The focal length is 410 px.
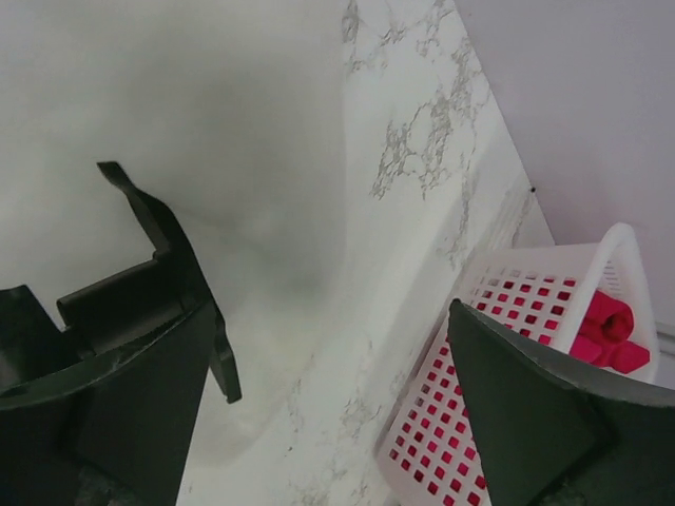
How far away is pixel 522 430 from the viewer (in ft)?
0.297

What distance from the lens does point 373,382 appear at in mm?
301

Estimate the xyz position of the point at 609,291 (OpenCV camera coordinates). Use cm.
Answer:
(22.6, 3.1, 33.7)

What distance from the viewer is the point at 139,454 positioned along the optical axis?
3.62 inches

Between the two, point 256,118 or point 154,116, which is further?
point 256,118

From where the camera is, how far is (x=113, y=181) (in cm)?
16.4

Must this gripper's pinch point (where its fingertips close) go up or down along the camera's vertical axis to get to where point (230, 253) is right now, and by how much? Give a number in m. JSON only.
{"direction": "up", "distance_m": 0.021}

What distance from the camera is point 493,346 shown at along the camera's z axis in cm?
10.7

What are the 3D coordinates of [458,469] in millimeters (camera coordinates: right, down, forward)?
(75, 133, 251)

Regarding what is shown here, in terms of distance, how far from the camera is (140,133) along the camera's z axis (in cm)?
16.6

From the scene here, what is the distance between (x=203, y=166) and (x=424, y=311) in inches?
8.12

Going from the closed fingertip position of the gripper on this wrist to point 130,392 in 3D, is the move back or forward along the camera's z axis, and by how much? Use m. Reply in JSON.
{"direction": "back", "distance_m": 0.061}

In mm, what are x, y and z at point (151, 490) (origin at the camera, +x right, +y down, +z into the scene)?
(-44, 56, 97)

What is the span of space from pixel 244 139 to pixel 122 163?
0.182ft

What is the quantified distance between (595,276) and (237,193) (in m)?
0.213

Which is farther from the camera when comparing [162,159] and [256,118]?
[256,118]

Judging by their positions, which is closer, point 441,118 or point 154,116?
point 154,116

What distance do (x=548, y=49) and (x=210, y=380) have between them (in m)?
0.287

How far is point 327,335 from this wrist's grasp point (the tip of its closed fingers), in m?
0.115

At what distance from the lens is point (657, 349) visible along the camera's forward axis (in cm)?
43.3

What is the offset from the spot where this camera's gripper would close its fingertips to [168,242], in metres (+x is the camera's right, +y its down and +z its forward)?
(-0.067, -0.025, 0.020)

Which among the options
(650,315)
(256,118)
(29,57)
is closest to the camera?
(29,57)

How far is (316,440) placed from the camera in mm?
274

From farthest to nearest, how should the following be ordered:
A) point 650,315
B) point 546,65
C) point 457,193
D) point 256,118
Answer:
point 650,315, point 457,193, point 546,65, point 256,118

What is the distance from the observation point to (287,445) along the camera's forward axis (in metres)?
0.258

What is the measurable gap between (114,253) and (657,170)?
1.169 feet

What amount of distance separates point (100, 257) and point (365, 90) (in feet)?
0.537
